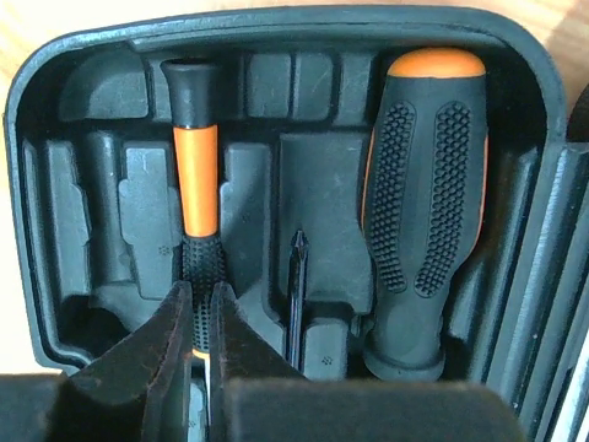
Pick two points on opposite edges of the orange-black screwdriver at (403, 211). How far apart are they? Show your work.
True size ≈ 3.0 cm
Edge pixels: (362, 207), (481, 220)
Size in pixels = √((481 − 362)² + (220 − 207)²) = 120 px
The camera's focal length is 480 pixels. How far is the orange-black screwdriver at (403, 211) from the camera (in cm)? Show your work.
Distance from the camera = focal length × true size ÷ size in pixels = 480 × 3.0 ÷ 120 = 12.0 cm
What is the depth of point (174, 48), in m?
0.12
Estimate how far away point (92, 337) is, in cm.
15.7
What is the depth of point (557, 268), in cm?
12.7
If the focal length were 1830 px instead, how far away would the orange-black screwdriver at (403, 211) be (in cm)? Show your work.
Distance from the camera = focal length × true size ÷ size in pixels = 1830 × 3.0 ÷ 120 = 45.8 cm
